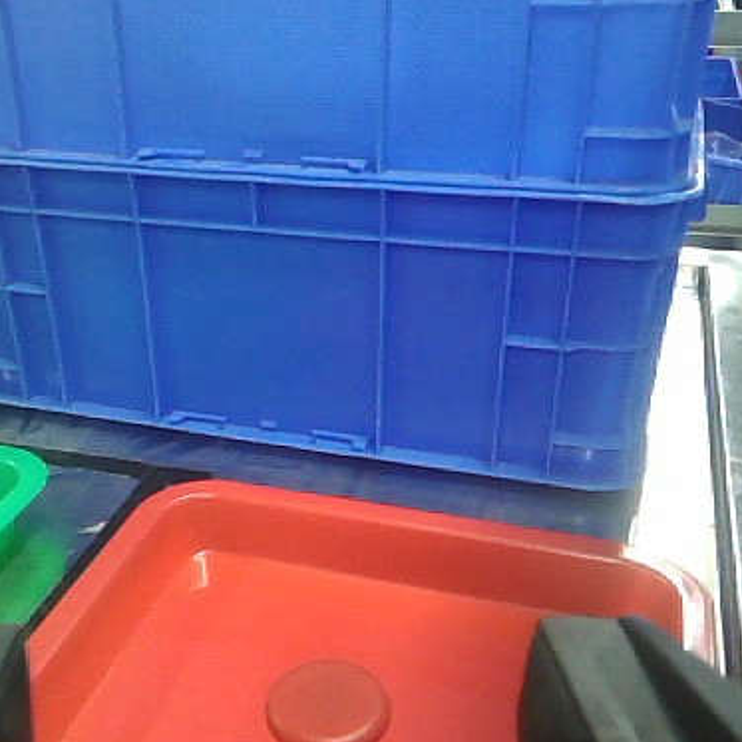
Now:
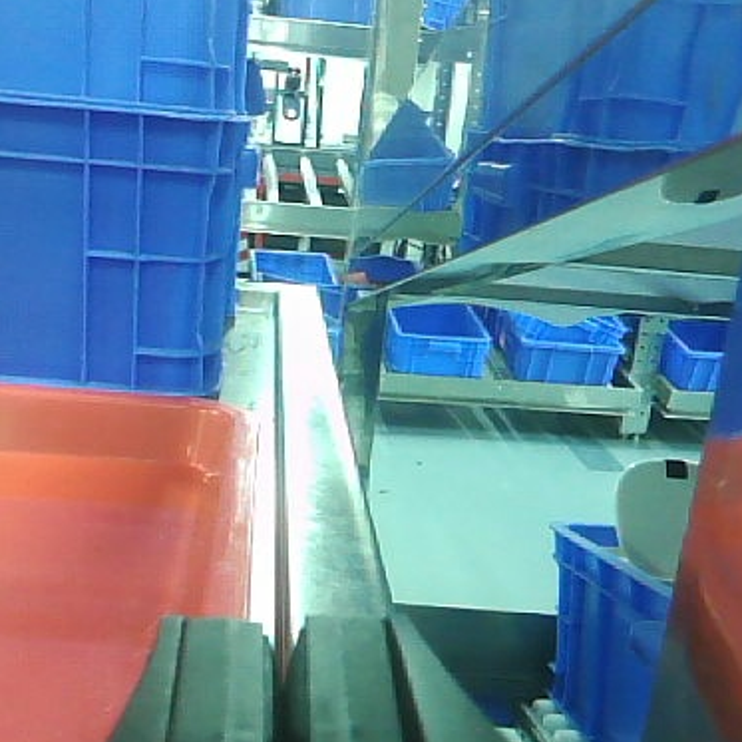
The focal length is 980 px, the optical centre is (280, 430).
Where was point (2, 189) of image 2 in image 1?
[417, 274]
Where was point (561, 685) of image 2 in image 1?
out of view
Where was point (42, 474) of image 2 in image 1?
[462, 633]
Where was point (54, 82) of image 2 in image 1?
[479, 163]
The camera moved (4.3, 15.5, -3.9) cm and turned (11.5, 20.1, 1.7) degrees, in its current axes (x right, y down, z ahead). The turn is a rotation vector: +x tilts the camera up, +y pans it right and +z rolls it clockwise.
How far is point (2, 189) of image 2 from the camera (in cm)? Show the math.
Same point in image 1: (417, 274)
Lens distortion: small
With the camera's turn undone = (417, 274) rotated by (-11.5, -20.1, -1.7) degrees = (67, 474)
Parallax in y = 474 - 189 = 285 px
Pixels from centre = 474 - 430 = 44 px
Depth = (focal length · move down - pixels from centre · move ahead) / parallax = (980 · 15.5 - 44 · (-3.9)) / 285 = (15190 - (-171.6)) / 285 = 15361.6 / 285 = 53.9 cm
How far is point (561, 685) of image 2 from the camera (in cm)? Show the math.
Same point in image 1: out of view, so can't triangulate
Depth ≈ 87.3 cm
